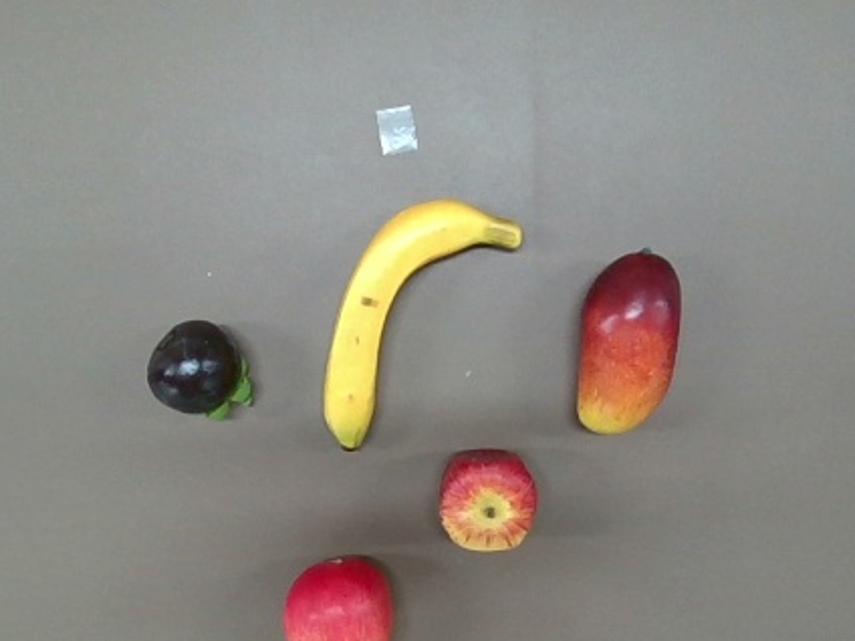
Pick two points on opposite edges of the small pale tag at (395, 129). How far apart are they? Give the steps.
Actual span ≈ 3.2 cm
Endpoints: (392, 107), (400, 154)
Span in pixels = √((400 - 392)² + (154 - 107)²) = 48 px
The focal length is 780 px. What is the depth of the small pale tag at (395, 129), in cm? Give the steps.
Distance from the camera = focal length × actual span / span in pixels = 780 × 3.2 / 48 = 52.0 cm
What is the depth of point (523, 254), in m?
0.54
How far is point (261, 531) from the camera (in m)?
0.58
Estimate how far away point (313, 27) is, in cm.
51.6
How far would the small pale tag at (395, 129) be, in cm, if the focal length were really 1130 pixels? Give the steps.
Distance from the camera = focal length × actual span / span in pixels = 1130 × 3.2 / 48 = 75.3 cm
